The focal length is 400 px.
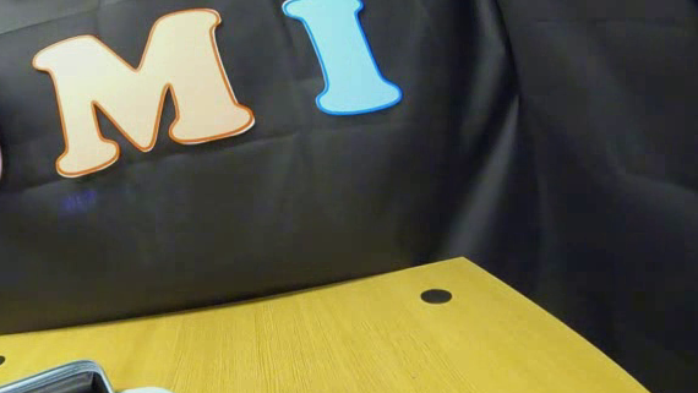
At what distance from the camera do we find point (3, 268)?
53.9 centimetres

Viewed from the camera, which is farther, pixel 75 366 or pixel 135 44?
pixel 135 44

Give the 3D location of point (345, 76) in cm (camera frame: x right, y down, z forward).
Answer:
(1.0, -26.1, 73.2)

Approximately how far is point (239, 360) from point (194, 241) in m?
0.275

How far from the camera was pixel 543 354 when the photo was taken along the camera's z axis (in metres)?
0.454

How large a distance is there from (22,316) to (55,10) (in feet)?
2.479

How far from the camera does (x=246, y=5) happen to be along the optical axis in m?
0.682

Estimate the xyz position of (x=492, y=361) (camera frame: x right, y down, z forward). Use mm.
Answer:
(207, 224, 455)

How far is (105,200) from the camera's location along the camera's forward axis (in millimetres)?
609

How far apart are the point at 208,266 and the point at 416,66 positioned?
2.031ft

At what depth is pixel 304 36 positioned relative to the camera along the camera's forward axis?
27.97 inches

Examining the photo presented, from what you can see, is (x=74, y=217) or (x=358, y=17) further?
(x=358, y=17)

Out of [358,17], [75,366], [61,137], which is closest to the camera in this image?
[75,366]

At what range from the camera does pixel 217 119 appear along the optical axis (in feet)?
2.197

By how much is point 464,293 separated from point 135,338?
0.596 m

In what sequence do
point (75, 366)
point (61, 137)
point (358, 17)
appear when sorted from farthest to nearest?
point (358, 17), point (61, 137), point (75, 366)

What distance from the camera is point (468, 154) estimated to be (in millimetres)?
821

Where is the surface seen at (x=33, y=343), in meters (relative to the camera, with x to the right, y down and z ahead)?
(-0.601, 0.310, 0.525)

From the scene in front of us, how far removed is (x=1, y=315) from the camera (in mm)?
540

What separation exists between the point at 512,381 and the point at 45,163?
84.6cm

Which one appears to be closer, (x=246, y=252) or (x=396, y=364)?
(x=396, y=364)

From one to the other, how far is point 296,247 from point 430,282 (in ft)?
0.868

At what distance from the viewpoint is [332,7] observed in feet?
2.370
